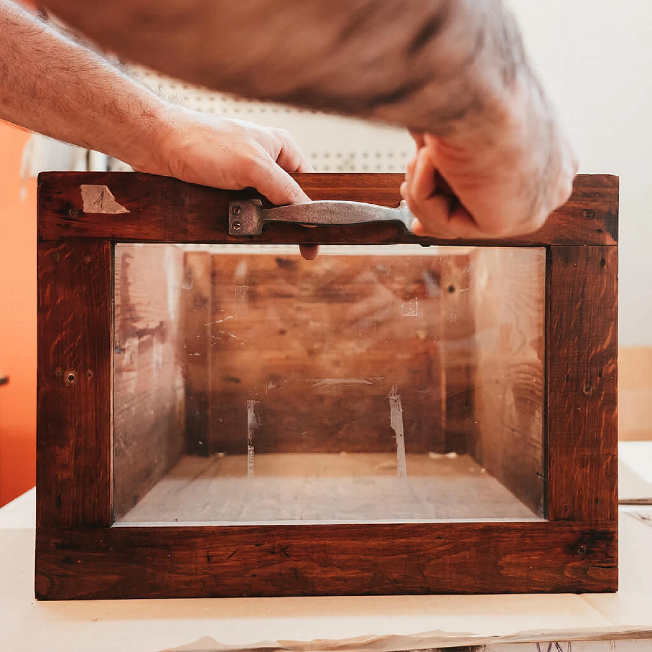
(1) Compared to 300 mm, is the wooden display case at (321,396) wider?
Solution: Yes.
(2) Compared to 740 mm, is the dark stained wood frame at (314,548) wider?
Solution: No.
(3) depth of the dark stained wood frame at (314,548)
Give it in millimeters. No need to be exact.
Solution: 408
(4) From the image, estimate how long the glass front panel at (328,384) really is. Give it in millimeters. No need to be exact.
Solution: 317
